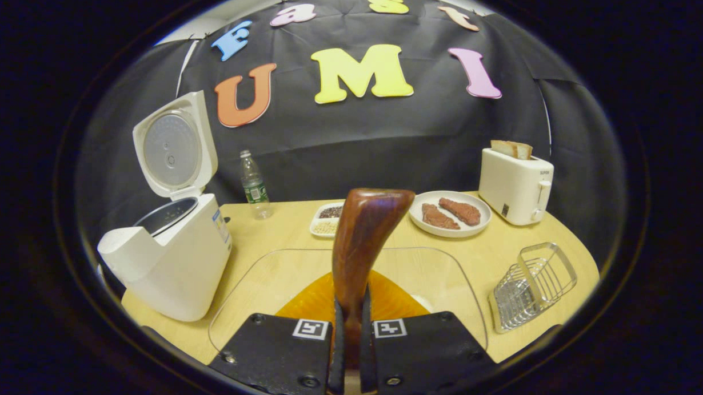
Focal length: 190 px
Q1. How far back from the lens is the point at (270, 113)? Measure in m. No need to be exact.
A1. The camera is separated from the point at (270, 113) by 0.56 metres.

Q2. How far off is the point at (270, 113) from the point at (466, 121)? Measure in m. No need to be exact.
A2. Straight-line distance, the point at (466, 121) to the point at (270, 113): 0.72 metres.

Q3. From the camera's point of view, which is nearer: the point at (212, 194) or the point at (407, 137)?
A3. Looking at the point at (212, 194) and the point at (407, 137), what sits nearer the lens is the point at (212, 194).

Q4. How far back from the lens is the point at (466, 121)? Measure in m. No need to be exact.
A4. The z-distance from the camera to the point at (466, 121) is 0.51 metres.

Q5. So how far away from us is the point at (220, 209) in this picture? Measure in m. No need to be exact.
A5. The camera sees the point at (220, 209) at a depth of 0.62 metres.

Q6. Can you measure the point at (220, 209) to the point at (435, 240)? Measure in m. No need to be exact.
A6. A straight line from the point at (220, 209) to the point at (435, 240) would be 0.77 metres long.

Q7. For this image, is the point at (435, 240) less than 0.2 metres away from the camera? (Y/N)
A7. N

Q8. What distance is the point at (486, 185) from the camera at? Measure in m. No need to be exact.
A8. Measured from the camera, the point at (486, 185) is 0.41 metres away.

